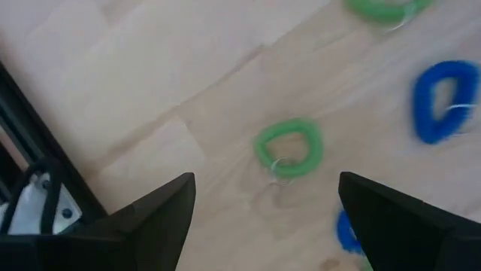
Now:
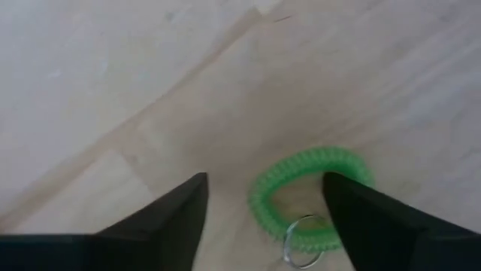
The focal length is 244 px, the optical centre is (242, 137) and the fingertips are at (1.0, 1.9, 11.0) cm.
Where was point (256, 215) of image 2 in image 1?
[257, 156]
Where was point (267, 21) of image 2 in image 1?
[269, 51]
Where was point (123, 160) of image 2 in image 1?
[183, 122]
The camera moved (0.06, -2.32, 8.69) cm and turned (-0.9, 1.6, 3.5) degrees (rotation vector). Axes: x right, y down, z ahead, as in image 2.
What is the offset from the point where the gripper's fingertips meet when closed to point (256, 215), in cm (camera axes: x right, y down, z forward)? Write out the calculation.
Same point in image 1: (257, 156)
Lens distortion: small
With the camera's turn undone = (257, 156) rotated by (0.9, -1.6, -3.5) degrees = (251, 151)
Disparity in y = 151 − 215 = -64 px
Pixels from centre = 151 − 137 = 14 px
Depth = (focal length × move down − pixels from centre × move ahead) ÷ disparity = (244 × (-2.32) − 14 × 8.69) ÷ (-64) = (-566.08 − 121.66) ÷ (-64) = -687.74 ÷ (-64) = 10.7 cm
Right of the camera = (x − centre x) × depth ÷ focal length = (256 − 242) × 10.7 ÷ 244 = 0.6 cm
Down from the camera = (y − centre y) × depth ÷ focal length = (215 − 137) × 10.7 ÷ 244 = 3.4 cm
Offset = (right, down, depth) − fingertips = (0.6, 3.4, 10.7) − (1.0, 1.9, 11.0) = (-0.4, 1.5, -0.3) cm
Between the fingers? maybe
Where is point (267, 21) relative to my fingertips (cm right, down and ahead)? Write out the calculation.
Same point in image 1: (269, 51)
Lens distortion: small
With the camera's turn undone = (269, 51) rotated by (0.9, -1.6, -3.5) degrees = (257, 46)
Disparity in y = 46 − 21 = 25 px
Pixels from centre = 46 − 137 = -91 px
Depth = (focal length × move down − pixels from centre × move ahead) ÷ disparity = (244 × (-2.32) − (-91) × 8.69) ÷ 25 = (-566.08 − (-790.79)) ÷ 25 = 224.71 ÷ 25 = 9.0 cm
Right of the camera = (x − centre x) × depth ÷ focal length = (267 − 242) × 9.0 ÷ 244 = 0.9 cm
Down from the camera = (y − centre y) × depth ÷ focal length = (21 − 137) × 9.0 ÷ 244 = -4.3 cm
Offset = (right, down, depth) − fingertips = (0.9, -4.3, 9.0) − (1.0, 1.9, 11.0) = (-0.1, -6.2, -2.0) cm
Between the fingers? no
